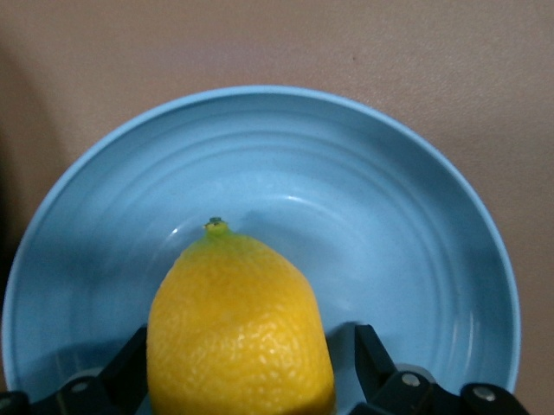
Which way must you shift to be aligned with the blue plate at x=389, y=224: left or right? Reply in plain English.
Should be right.
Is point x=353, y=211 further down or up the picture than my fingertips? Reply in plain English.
In the picture, point x=353, y=211 appears further up.
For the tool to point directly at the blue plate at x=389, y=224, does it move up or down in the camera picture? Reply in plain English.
Head up to aim at the blue plate at x=389, y=224.
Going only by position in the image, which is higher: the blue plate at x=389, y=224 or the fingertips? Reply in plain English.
The blue plate at x=389, y=224 is higher in the image.
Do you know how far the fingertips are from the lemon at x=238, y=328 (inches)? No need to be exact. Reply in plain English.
Distance is 3 inches.
